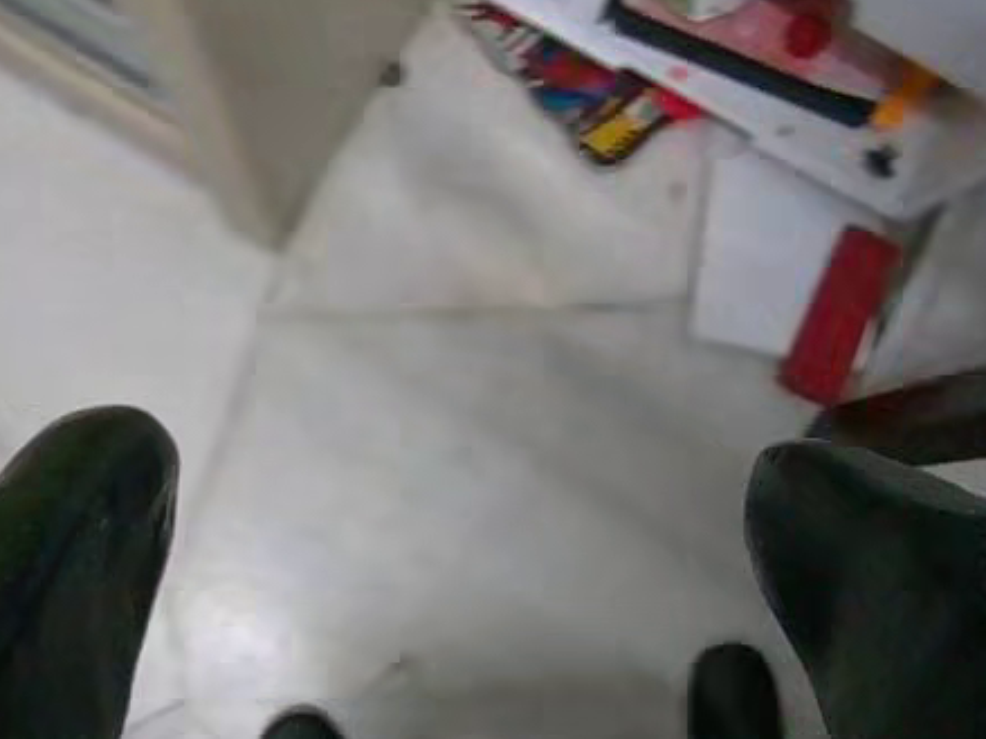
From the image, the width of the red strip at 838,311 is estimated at 42 millimeters.
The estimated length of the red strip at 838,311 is 130 millimeters.
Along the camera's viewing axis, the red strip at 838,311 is 663 millimeters out.
